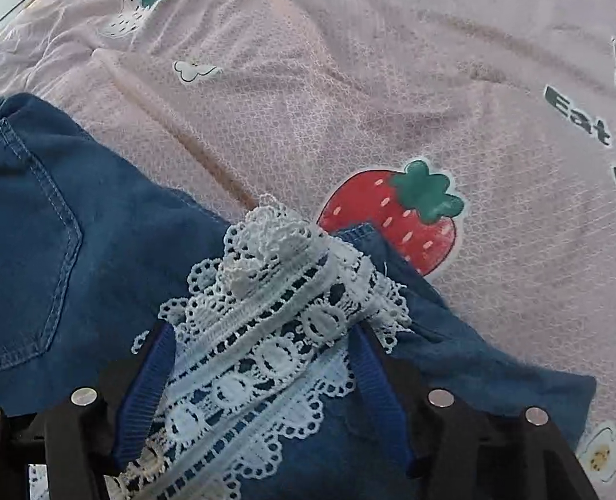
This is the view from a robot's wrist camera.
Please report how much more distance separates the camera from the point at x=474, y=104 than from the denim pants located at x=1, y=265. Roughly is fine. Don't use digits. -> five centimetres
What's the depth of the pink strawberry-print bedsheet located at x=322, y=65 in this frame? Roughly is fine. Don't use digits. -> nineteen centimetres
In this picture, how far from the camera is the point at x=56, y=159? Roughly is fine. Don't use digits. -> thirteen centimetres
